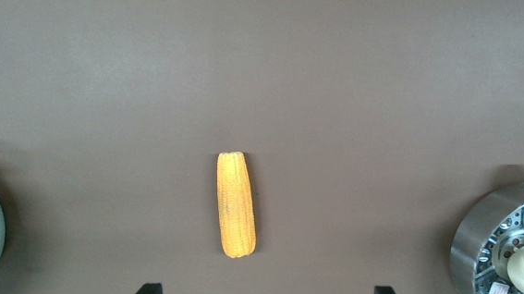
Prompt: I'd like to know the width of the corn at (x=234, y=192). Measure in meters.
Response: Roughly 0.047 m.

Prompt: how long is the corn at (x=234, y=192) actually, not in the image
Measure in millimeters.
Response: Roughly 150 mm.

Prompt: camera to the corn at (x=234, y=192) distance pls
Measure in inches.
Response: Roughly 19.8 in.

